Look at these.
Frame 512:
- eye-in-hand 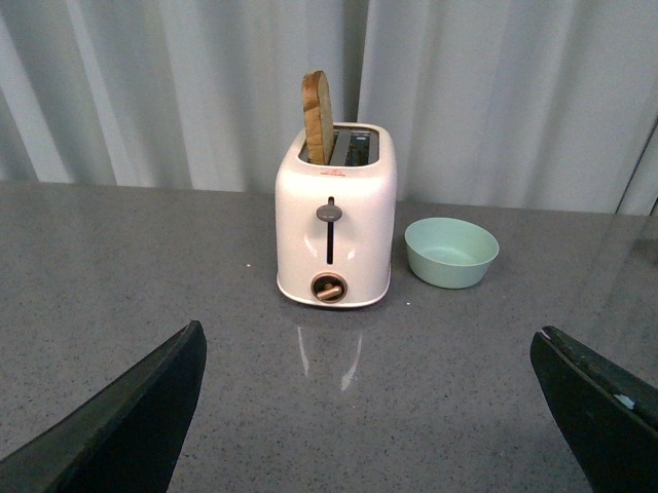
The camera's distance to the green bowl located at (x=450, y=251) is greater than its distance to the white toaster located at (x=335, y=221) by 20.5 cm.
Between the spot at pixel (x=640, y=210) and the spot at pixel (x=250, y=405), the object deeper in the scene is the spot at pixel (x=640, y=210).
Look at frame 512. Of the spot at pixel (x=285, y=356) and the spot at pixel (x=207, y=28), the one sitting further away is the spot at pixel (x=207, y=28).
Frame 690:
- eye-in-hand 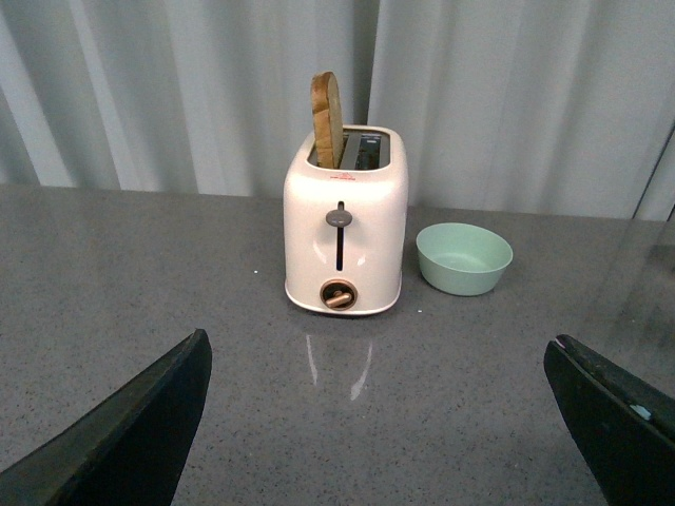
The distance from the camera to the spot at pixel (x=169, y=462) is 8.2 cm.
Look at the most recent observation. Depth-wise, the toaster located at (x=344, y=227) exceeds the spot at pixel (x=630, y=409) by 32.7 cm.
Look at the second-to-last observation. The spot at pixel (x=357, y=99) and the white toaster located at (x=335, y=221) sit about 35.0 cm from each other.
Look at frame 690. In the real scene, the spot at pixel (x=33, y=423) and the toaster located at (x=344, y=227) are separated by 31.9 cm, point to point.
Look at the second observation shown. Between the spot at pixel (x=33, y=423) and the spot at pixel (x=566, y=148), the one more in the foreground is the spot at pixel (x=33, y=423).
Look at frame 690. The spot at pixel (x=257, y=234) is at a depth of 64.6 cm.
